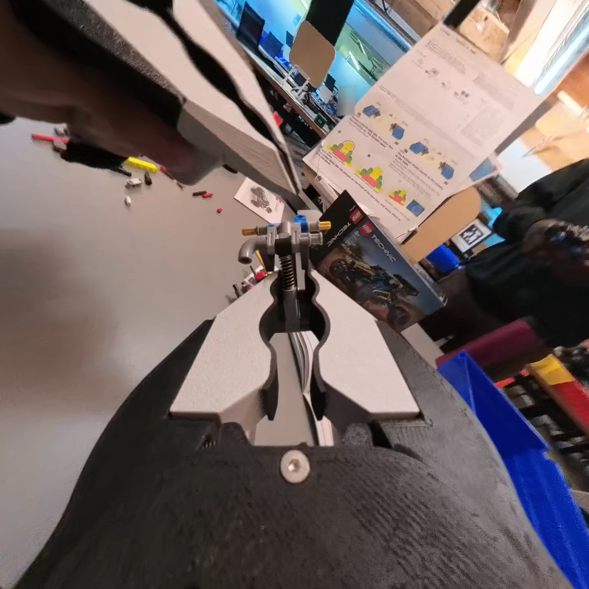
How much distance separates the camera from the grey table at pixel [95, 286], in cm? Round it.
about 21 cm

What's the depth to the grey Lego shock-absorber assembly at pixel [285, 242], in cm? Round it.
about 12 cm

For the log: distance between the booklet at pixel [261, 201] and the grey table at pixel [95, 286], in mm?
about 382 mm

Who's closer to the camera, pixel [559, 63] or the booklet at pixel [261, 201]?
the booklet at pixel [261, 201]

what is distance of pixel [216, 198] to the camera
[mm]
about 424 mm

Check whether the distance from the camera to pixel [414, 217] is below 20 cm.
nope

